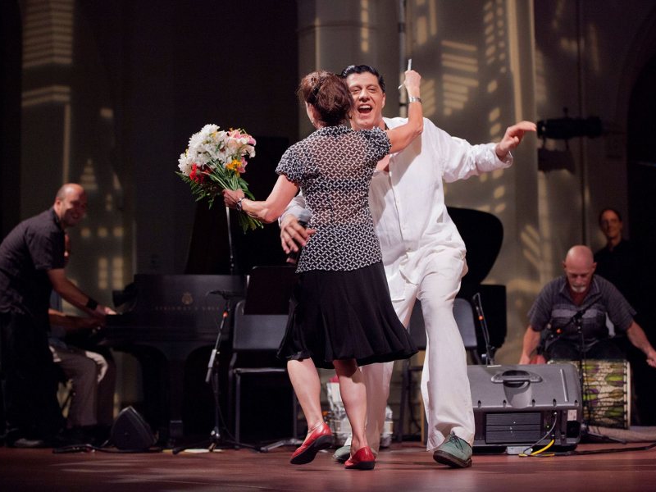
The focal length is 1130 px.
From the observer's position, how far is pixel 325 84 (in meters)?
4.23

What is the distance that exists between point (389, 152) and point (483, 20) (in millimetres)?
4718

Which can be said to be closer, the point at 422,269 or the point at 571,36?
the point at 422,269

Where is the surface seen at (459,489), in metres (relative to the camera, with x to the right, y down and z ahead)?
(0.39, 0.72, 3.32)

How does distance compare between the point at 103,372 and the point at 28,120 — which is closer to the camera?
the point at 103,372

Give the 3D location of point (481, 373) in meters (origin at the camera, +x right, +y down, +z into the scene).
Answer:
(0.76, 0.63, 5.63)

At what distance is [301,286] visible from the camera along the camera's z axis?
4.22 m

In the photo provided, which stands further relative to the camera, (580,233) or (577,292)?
(580,233)

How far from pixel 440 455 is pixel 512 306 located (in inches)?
175

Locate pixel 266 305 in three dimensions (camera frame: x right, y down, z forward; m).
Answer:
(-0.31, 0.30, 5.80)

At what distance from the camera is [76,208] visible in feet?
22.8

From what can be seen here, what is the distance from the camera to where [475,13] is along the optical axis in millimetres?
8740

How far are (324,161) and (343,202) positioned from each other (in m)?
0.16

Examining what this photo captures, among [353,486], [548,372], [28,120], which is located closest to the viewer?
[353,486]

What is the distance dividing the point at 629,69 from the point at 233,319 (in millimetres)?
5564

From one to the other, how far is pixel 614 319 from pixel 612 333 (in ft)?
0.31

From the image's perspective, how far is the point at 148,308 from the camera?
6.78 metres

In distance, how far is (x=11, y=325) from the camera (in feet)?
22.6

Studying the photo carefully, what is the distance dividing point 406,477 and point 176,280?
3291mm

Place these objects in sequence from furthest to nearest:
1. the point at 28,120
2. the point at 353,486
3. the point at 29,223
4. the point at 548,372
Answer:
1. the point at 28,120
2. the point at 29,223
3. the point at 548,372
4. the point at 353,486

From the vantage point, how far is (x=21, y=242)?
694 cm

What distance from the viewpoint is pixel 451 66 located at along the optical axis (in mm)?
8692

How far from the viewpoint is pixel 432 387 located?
435cm
